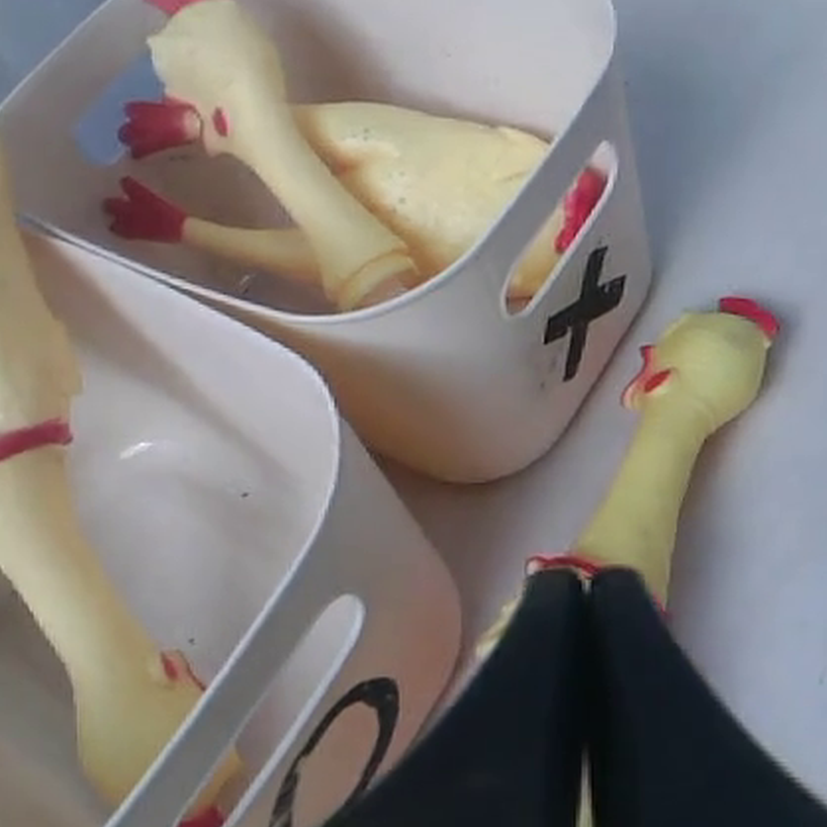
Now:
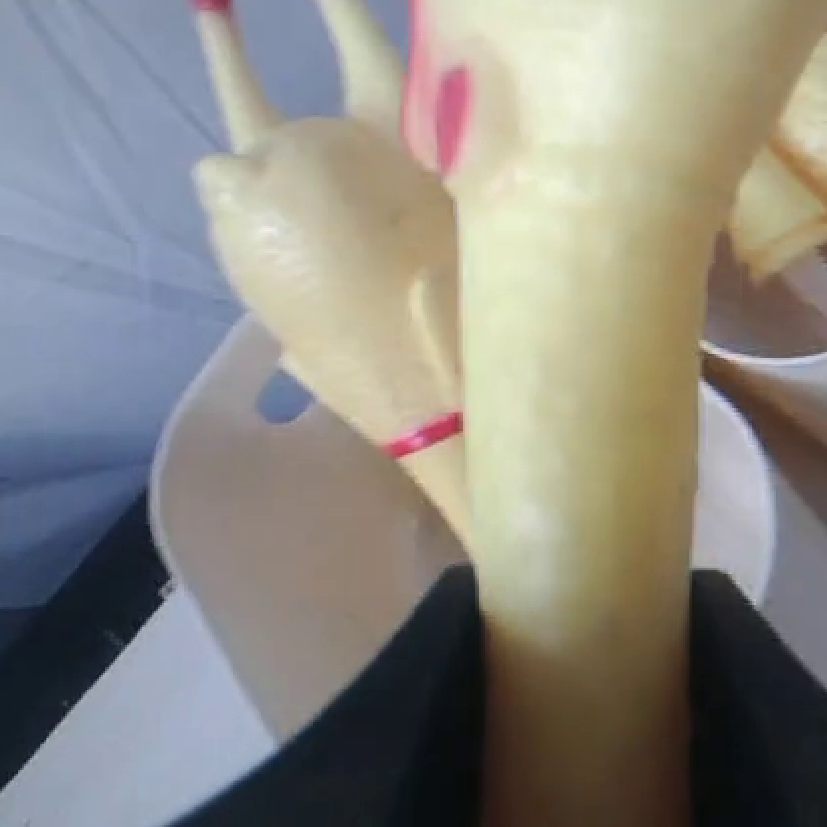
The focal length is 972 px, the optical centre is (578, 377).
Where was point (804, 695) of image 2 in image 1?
on the gripper
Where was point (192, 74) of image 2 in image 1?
out of view
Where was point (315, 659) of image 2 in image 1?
out of view
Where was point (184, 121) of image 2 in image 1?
out of view
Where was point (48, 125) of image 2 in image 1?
out of view
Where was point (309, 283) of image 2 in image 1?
out of view
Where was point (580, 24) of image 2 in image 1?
out of view
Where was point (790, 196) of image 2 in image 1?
[370, 230]
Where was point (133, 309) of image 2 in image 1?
out of view
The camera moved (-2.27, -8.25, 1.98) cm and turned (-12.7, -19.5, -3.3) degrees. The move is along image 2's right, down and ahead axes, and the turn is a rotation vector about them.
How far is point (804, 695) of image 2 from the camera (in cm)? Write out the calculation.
Match in image 1: it moves with the camera, so can't triangulate
Estimated depth ≈ 8.7 cm
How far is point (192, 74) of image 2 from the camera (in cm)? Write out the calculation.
Match in image 1: out of view, so can't triangulate
Estimated depth ≈ 54.2 cm
